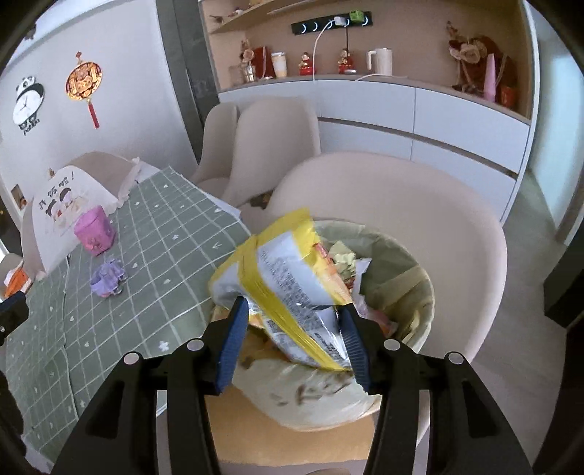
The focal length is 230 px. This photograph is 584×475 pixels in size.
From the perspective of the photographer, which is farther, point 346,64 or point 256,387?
point 346,64

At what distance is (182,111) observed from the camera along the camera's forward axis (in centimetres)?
173.3

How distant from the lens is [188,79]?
1.335 metres

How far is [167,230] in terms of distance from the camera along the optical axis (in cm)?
41.2

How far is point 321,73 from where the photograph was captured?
0.974 meters

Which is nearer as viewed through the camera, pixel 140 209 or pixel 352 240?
pixel 352 240

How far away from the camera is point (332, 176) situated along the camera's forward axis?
0.973 feet

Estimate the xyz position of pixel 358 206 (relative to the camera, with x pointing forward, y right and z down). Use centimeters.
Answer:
(29.1, 8.9, -5.3)

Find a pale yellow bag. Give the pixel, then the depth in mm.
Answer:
[416,278], 226 mm

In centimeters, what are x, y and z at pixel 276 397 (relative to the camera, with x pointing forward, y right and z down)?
(16.0, -1.3, 12.8)

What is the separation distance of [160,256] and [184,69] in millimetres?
1867

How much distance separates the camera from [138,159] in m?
0.823

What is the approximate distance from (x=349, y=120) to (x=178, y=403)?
38.40 inches

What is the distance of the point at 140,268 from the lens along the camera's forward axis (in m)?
0.340

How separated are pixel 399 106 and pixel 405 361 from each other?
0.842 m

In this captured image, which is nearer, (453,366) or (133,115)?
(453,366)

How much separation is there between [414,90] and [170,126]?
2.171m

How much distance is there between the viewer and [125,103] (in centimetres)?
132.3
